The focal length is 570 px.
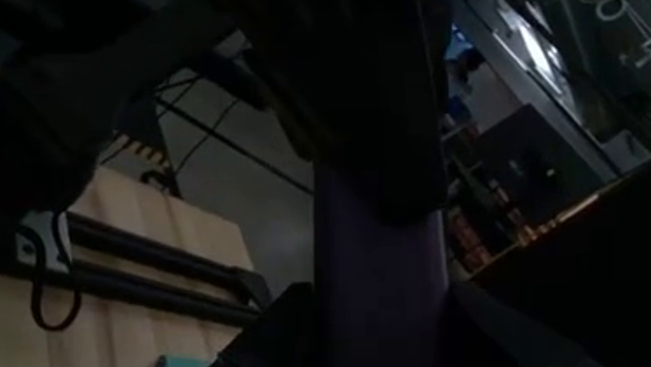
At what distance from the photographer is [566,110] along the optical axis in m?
4.831

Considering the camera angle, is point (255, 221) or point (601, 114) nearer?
point (255, 221)

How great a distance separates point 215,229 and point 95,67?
401 millimetres

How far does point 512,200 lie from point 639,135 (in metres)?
2.243

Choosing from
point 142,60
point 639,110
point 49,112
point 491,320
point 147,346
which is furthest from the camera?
point 639,110

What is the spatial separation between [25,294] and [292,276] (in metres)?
2.476

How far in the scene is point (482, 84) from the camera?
487.7 centimetres

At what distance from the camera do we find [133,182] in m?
0.679

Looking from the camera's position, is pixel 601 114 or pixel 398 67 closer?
pixel 398 67

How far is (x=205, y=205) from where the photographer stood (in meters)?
2.627

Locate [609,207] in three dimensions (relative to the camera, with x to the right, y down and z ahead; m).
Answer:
(0.802, 0.067, 1.592)

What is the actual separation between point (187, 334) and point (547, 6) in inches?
203.78

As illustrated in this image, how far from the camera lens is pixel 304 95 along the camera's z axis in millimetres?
109

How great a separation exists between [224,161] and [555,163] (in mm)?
1769

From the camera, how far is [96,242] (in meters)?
0.538

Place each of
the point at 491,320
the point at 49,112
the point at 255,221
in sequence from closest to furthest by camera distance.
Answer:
the point at 491,320
the point at 49,112
the point at 255,221

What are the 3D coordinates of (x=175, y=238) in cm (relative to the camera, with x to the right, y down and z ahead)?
(-17.8, 6.6, 67.0)

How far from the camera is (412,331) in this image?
0.298 feet

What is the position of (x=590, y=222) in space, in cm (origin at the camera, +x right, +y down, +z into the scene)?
(75.3, 11.2, 160.2)

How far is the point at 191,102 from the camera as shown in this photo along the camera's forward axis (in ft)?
10.734

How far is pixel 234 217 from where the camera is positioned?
2.794 metres

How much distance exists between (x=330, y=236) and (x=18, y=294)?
1.426 feet

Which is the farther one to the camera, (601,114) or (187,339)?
(601,114)
